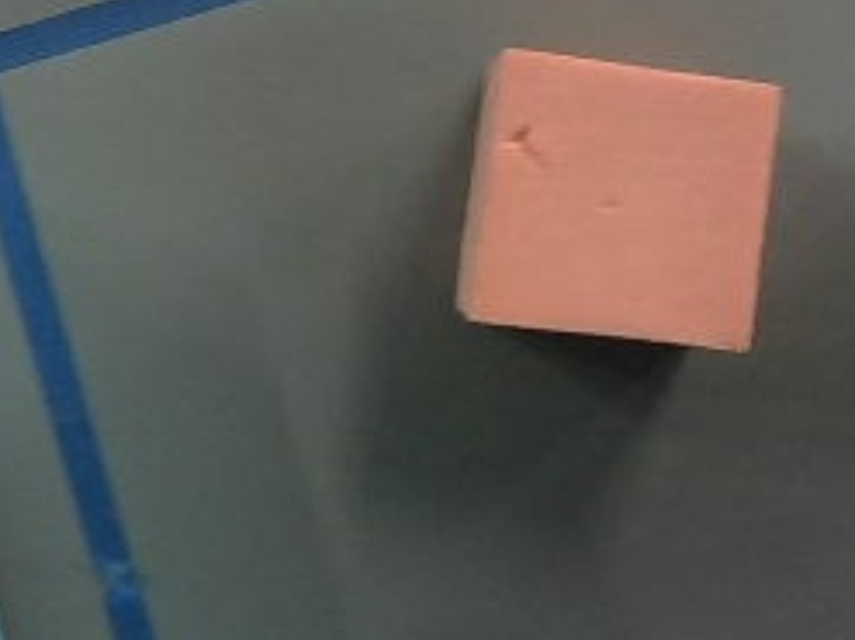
Prompt: Would you mind estimating how wide the orange cube @ (617, 198) is in meters?
Response: 0.06 metres

Prompt: What's the distance to the orange cube @ (617, 198) from the camera position in meters?
Response: 0.35 metres

